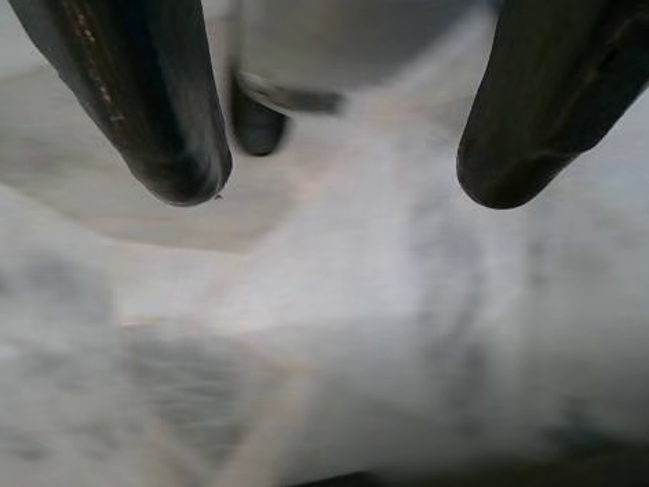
How much more depth does the spot at x=500, y=232 have than the spot at x=126, y=106? Answer in centimeters. -> Approximately 59.1 centimetres.
How much more depth does the spot at x=642, y=249 have than the spot at x=244, y=218? Answer in centimeters. -> Approximately 16.1 centimetres.
How much more depth does the spot at x=447, y=232 have than the spot at x=178, y=174? Answer in centimeters. -> Approximately 55.2 centimetres.
What is the depth value of the spot at x=462, y=240? Answer in centimeters. -> Approximately 64.1 centimetres.
What is the Euclidean distance between the spot at x=642, y=249 and the spot at x=126, y=106? Answer in centimeters. -> Approximately 84.1 centimetres.
